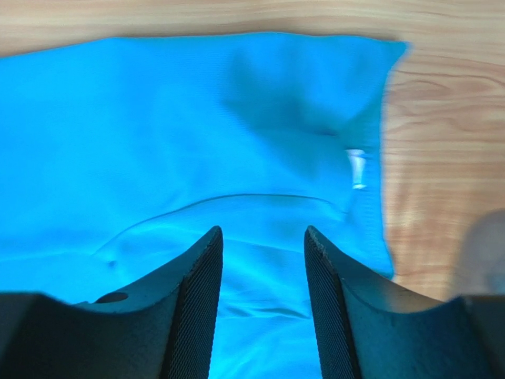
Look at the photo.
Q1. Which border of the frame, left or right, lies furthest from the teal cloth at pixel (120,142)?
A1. Right.

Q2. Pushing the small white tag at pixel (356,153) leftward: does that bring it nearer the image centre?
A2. Yes.

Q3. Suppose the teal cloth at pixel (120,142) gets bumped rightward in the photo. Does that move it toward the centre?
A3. Yes.

